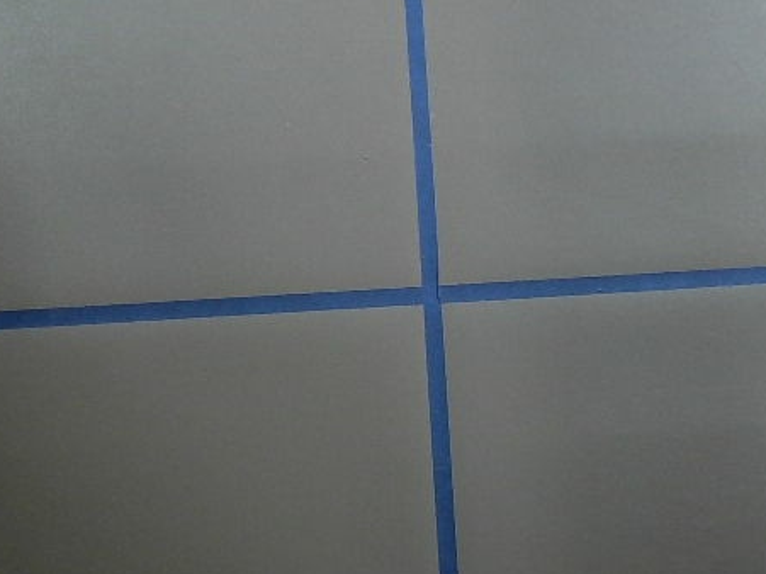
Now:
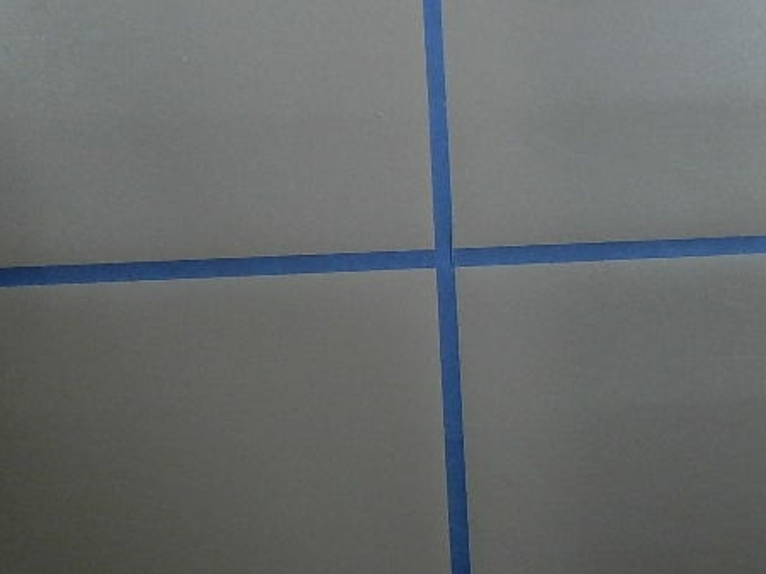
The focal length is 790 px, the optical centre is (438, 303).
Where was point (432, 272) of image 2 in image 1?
[419, 309]
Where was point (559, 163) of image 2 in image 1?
[541, 201]
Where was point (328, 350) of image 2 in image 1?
[319, 386]
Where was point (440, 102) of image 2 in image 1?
[425, 144]
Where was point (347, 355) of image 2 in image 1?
[337, 391]
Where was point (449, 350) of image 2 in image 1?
[436, 385]
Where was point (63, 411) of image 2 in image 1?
[64, 449]
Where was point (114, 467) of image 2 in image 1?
[113, 503]
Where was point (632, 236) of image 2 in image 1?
[613, 271]
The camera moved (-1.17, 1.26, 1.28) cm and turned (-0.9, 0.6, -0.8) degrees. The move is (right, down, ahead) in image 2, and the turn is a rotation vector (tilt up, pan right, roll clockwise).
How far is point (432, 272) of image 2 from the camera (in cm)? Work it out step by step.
In image 1: (419, 309)
Lens distortion: small
With the camera's turn undone = (419, 309) rotated by (0.9, -0.6, 0.8) degrees = (411, 296)
Shift in y = 296 − 272 = 24 px
Pixels from centre = 296 − 303 = -7 px
Depth = (focal length × move down − pixels from centre × move ahead) ÷ shift = (790 × 1.26 − (-7) × 1.28) ÷ 24 = (995.4 − (-8.96)) ÷ 24 = 1004.36 ÷ 24 = 41.8 cm
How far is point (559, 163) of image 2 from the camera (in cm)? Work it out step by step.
In image 1: (541, 201)
Lens distortion: small
With the camera's turn undone = (541, 201) rotated by (0.9, -0.6, 0.8) degrees = (534, 190)
Shift in y = 190 − 163 = 27 px
Pixels from centre = 190 − 303 = -113 px
Depth = (focal length × move down − pixels from centre × move ahead) ÷ shift = (790 × 1.26 − (-113) × 1.28) ÷ 27 = (995.4 − (-144.64)) ÷ 27 = 1140.04 ÷ 27 = 42.2 cm
